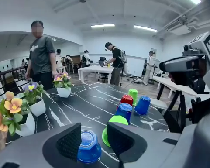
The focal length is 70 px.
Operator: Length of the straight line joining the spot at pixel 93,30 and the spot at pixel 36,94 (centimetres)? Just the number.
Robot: 533.8
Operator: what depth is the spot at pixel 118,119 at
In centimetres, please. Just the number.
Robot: 15.8
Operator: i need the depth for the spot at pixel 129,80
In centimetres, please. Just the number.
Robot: 372.9
